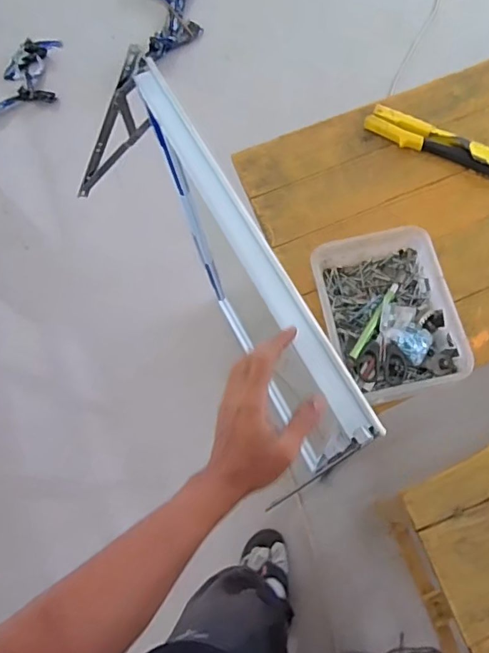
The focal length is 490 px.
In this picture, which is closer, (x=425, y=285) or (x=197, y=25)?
(x=425, y=285)

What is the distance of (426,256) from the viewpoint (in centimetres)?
66.5

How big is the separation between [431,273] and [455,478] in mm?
262

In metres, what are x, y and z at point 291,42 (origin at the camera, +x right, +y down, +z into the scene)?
(0.188, -1.134, 1.868)

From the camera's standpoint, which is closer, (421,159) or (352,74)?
(421,159)

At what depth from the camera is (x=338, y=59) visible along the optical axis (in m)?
1.841

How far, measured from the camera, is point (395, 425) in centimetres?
140.3

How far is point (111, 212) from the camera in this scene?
207.6cm

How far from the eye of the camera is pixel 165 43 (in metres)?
1.822

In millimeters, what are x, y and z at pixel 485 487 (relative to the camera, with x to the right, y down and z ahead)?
(292, 193, 595)

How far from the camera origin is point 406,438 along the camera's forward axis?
1.416 m

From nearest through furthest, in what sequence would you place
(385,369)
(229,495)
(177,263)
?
(229,495) < (385,369) < (177,263)

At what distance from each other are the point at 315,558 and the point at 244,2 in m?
2.011

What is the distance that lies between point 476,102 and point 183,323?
1928 millimetres

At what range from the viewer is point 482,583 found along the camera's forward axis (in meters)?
0.569

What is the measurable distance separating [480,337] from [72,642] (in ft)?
1.843

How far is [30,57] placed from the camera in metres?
1.902

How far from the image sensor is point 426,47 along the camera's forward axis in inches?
69.83

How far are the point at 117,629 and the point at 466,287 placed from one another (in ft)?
1.883

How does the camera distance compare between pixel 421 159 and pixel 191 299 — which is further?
pixel 191 299

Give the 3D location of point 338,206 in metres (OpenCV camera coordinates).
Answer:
(0.152, -0.194, 0.768)

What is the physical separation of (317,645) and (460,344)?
2.963ft

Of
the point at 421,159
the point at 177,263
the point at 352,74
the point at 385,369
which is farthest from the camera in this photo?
the point at 177,263
